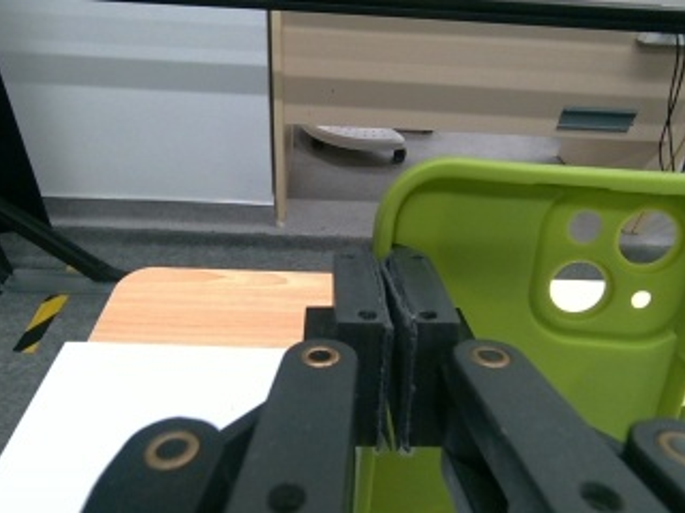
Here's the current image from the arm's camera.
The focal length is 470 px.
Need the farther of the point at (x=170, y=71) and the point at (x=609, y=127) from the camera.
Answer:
the point at (x=609, y=127)
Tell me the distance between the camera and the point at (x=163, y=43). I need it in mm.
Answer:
around 1101 mm
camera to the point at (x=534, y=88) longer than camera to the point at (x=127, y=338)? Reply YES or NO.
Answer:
YES
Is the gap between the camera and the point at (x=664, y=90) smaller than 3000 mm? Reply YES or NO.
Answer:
YES
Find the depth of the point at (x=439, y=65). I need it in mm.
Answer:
around 1199 mm
